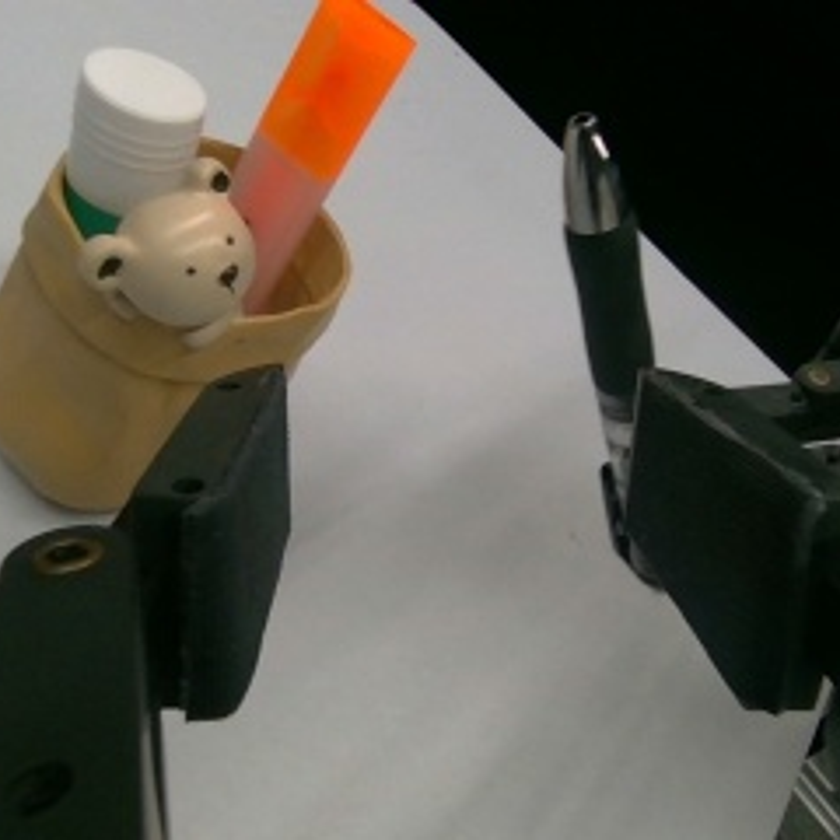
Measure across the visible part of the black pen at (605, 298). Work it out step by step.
Actual span ~ 1.0 cm
Edges: (580, 303), (642, 291)
Span in the image = sqrt((642 - 580)**2 + (303 - 291)**2) = 63 px
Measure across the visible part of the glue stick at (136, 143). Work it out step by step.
Actual span ~ 2.5 cm
Edges: (73, 136), (198, 151)
Span in the image = sqrt((198 - 73)**2 + (151 - 136)**2) = 126 px
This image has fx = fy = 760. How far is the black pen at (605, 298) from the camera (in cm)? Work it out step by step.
Depth = focal length * actual span / span in the image = 760 * 1.0 / 63 = 12.1 cm
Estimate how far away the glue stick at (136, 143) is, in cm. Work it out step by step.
Depth = focal length * actual span / span in the image = 760 * 2.5 / 126 = 15.1 cm
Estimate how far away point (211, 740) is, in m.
0.190
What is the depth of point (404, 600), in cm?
24.5
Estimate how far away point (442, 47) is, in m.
0.548
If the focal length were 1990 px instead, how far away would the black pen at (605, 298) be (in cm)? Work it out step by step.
Depth = focal length * actual span / span in the image = 1990 * 1.0 / 63 = 31.6 cm
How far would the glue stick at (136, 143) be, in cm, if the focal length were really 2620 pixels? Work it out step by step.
Depth = focal length * actual span / span in the image = 2620 * 2.5 / 126 = 52.0 cm
